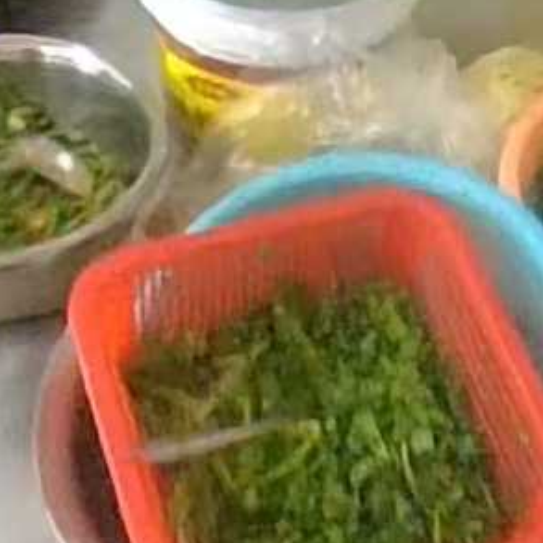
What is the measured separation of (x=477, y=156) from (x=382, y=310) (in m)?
0.161

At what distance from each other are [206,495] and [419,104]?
13.27 inches

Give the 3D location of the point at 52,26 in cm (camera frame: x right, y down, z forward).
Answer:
(-21.8, -24.5, 124.6)

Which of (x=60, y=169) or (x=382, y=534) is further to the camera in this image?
(x=60, y=169)

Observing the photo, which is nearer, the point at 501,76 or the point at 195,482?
the point at 195,482

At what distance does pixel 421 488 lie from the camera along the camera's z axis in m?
0.628

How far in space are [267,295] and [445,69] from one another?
27.1 centimetres

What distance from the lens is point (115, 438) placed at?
585 mm

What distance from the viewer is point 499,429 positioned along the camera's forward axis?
25.10 inches

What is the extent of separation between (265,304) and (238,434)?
0.083m

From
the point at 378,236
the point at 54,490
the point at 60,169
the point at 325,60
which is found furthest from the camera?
the point at 60,169

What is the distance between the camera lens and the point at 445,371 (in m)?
0.666

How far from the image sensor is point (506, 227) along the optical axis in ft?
2.114

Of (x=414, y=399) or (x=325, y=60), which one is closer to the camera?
(x=414, y=399)

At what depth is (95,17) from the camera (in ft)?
4.086

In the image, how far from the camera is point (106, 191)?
3.091ft

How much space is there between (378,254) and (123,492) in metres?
0.216

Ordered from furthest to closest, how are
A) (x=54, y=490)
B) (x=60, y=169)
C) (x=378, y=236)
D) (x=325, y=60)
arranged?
(x=60, y=169) → (x=325, y=60) → (x=378, y=236) → (x=54, y=490)

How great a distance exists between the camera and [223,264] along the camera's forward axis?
67.2 cm

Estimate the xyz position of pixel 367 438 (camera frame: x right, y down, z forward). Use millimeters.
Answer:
(50, 86, 629)

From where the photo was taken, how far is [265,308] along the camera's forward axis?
27.07 inches

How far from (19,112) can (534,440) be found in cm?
51.7

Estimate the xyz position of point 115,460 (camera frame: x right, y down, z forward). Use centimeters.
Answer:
(-7.2, 8.8, 58.0)
